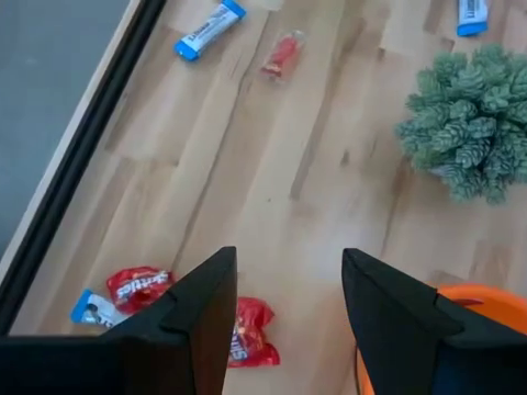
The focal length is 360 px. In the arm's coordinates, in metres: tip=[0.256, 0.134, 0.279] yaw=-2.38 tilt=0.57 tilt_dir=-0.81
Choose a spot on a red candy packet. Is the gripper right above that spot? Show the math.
Red candy packet: pixel (251, 351)
Spot straight below the gripper: (269, 277)
Gap right in the picture ≈ -0.019 m
Gap up in the picture ≈ -0.073 m
Picture right, in the arm's axes = (cos(yaw), sin(yaw)) = (cos(-2.38), sin(-2.38)) = (-0.724, -0.690)
Picture up, in the arm's axes = (-sin(yaw), cos(yaw)) = (0.690, -0.724)
Move = gap right × picture right + gap up × picture up = -0.019 × (-0.724, -0.690) + (-0.073) × (0.690, -0.724) = (-0.037, 0.066) m
Goal = tip + move = (0.256, 0.134) + (-0.037, 0.066) = (0.219, 0.200) m
Length of the move = √((-0.037)² + 0.066²) = 0.076 m
Lined up (within 0.02 m)? 0.076 ≥ 0.02, so no
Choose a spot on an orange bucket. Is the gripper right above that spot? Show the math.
Orange bucket: pixel (495, 303)
Spot straight below the gripper: (269, 277)
Gap right in the picture ≈ 0.170 m
Gap up in the picture ≈ -0.023 m
Picture right, in the arm's axes = (cos(yaw), sin(yaw)) = (cos(-2.38), sin(-2.38)) = (-0.724, -0.690)
Picture up, in the arm's axes = (-sin(yaw), cos(yaw)) = (0.690, -0.724)
Move = gap right × picture right + gap up × picture up = 0.170 × (-0.724, -0.690) + (-0.023) × (0.690, -0.724) = (-0.139, -0.101) m
Goal = tip + move = (0.256, 0.134) + (-0.139, -0.101) = (0.117, 0.033) m
Length of the move = √((-0.139)² + (-0.101)²) = 0.172 m
Lined up (within 0.02 m)? 0.172 ≥ 0.02, so no
